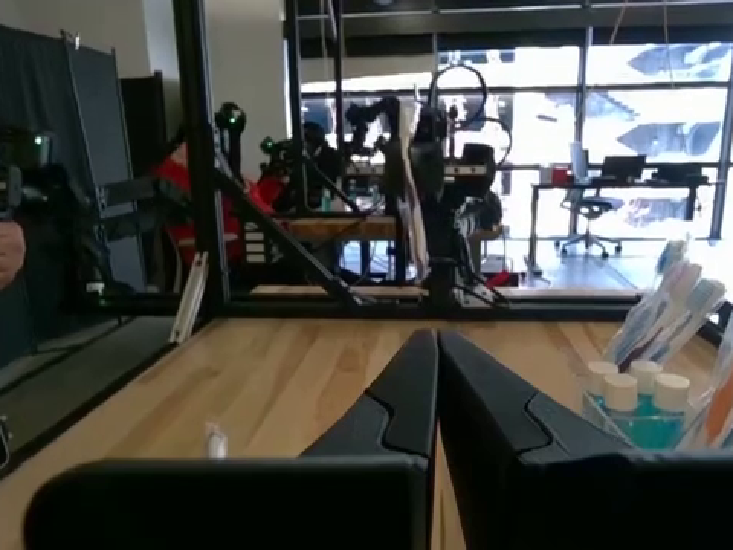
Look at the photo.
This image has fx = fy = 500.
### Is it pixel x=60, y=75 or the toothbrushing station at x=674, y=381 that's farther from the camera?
Pixel x=60, y=75.

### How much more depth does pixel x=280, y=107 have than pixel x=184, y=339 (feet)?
9.3 feet.

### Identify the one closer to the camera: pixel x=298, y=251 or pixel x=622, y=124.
Pixel x=298, y=251.

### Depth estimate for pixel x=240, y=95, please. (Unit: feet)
11.8 feet.

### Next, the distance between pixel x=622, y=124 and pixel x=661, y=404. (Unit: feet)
14.3 feet.

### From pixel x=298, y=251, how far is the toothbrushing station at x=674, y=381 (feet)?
1.8 feet.

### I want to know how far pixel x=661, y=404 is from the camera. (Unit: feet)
1.1 feet.

